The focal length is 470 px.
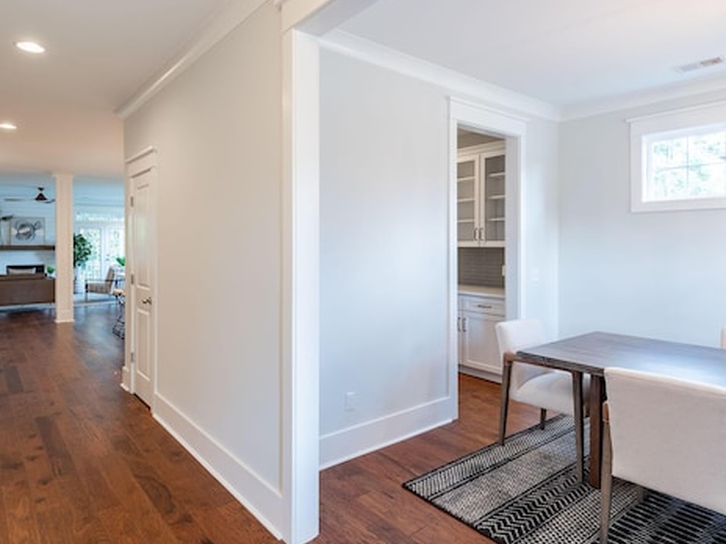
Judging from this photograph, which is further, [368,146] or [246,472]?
[368,146]

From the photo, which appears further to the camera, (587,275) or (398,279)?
(587,275)

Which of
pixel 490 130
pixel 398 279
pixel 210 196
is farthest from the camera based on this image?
pixel 490 130

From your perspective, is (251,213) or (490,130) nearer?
(251,213)

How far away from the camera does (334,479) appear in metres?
2.75

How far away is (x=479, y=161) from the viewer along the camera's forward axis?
486 centimetres

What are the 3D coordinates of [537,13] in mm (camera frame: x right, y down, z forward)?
(957, -1436, 2630)

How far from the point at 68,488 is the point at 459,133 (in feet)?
14.7

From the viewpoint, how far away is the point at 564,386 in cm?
302

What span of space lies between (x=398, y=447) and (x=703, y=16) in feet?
10.2

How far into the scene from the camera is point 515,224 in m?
4.32

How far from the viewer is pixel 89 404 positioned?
3830mm

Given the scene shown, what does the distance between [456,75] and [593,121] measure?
5.61 feet

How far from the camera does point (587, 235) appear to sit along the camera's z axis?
4602 millimetres

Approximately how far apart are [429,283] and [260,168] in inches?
66.8

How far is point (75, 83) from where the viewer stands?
343 cm

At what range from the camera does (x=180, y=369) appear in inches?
126

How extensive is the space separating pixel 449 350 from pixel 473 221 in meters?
1.82

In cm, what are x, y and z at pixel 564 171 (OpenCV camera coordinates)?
(194, -99, 472)

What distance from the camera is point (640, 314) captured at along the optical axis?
431 cm

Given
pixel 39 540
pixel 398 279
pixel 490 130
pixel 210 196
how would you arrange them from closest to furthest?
pixel 39 540, pixel 210 196, pixel 398 279, pixel 490 130

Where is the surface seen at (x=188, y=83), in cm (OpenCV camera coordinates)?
(-114, -123, 293)

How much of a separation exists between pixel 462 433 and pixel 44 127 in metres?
5.06
